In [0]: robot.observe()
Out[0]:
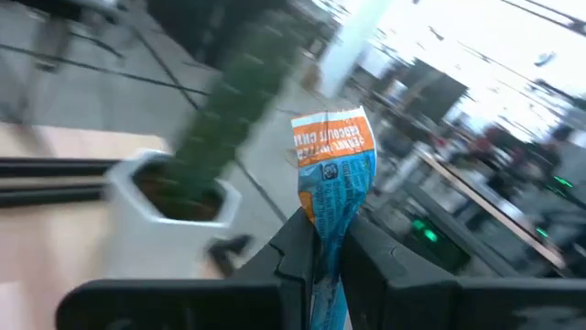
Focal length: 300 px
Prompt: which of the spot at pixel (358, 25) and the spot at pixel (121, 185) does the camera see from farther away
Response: The spot at pixel (358, 25) is the more distant one.

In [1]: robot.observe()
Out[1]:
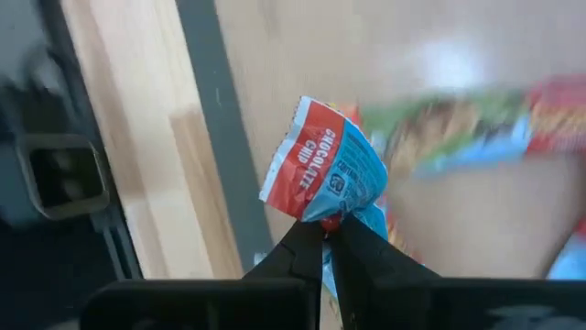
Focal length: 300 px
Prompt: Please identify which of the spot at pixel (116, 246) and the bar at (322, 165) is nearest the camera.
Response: The bar at (322, 165).

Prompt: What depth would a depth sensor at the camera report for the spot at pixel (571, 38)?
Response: The depth is 6.0 inches.

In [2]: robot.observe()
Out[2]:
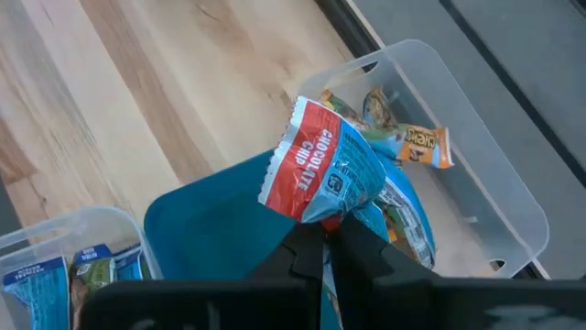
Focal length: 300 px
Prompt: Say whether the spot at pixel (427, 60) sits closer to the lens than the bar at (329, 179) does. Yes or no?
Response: no

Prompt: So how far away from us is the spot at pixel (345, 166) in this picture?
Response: Maybe 3.6 inches.

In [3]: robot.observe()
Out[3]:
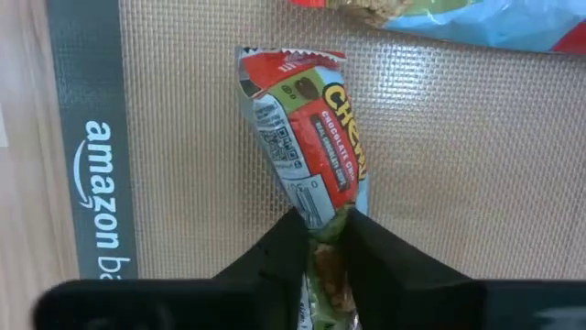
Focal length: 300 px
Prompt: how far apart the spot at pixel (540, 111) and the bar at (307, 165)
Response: Close to 3.7 inches.

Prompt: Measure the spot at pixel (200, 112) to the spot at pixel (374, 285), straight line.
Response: Roughly 3.2 inches.

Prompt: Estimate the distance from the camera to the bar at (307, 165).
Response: Depth: 3.3 inches.

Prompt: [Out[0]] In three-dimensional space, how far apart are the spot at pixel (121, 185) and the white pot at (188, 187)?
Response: 2.7 inches

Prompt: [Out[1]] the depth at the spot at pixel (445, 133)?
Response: The spot at pixel (445, 133) sits about 6.1 inches away.

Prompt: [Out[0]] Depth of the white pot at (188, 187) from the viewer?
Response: It's 13.1 inches away.

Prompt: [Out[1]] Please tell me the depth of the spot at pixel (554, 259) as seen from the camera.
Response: Roughly 6.4 inches.

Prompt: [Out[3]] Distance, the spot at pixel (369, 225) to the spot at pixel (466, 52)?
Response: It's about 2.9 inches.

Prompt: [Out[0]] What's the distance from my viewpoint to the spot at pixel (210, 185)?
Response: It's roughly 13.5 inches from the lens.

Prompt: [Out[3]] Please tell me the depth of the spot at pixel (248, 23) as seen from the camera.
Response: The depth is 4.1 inches.

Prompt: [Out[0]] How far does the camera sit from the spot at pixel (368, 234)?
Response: The depth is 3.2 inches.

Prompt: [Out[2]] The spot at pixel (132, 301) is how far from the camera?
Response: It's roughly 1.4 inches from the lens.

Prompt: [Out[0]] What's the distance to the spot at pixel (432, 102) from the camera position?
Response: 132.4 inches, roughly.

